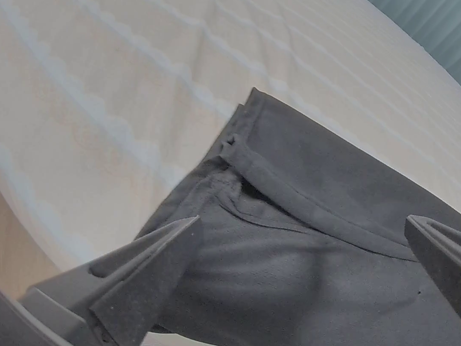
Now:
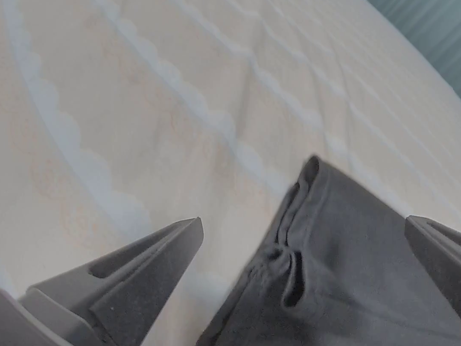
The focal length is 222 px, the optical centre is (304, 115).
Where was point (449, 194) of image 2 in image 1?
[402, 129]
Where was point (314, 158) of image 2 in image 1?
[253, 90]
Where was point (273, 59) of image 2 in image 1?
[223, 26]
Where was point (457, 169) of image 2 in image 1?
[415, 112]
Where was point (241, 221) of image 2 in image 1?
[196, 133]
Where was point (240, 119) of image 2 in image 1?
[195, 68]
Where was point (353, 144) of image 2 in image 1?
[295, 85]
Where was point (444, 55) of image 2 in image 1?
[414, 17]
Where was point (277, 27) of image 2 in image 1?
[229, 3]
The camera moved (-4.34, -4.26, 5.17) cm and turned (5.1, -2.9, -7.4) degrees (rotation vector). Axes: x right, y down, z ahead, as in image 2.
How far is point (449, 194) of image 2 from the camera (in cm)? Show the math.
Same point in image 1: (402, 129)
Lens distortion: too large to triangulate
Depth: about 29.0 cm
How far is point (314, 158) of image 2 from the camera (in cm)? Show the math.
Same point in image 1: (253, 90)
Lens distortion: small
Without the rotation = (253, 90) rotated by (-5.1, 2.9, 7.4) degrees = (267, 104)
Shift in y = 104 - 158 = -54 px
Pixels from centre = 104 - 115 = -11 px
Depth = (focal length * move down - pixels from centre * move ahead) / shift = (222 * (-4.26) - (-11) * 5.17) / (-54) = (-945.72 - (-56.87)) / (-54) = -888.85 / (-54) = 16.5 cm
